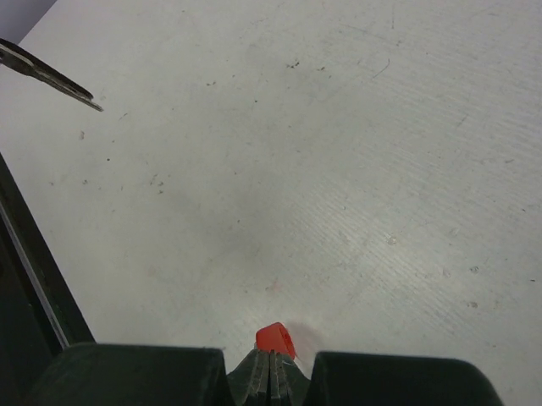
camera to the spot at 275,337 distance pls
It's 7 inches away.
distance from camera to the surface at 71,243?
Roughly 11 inches.
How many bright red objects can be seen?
There is one bright red object.
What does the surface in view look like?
A scuffed, pale grey tabletop
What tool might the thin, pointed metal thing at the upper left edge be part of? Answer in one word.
Scissors
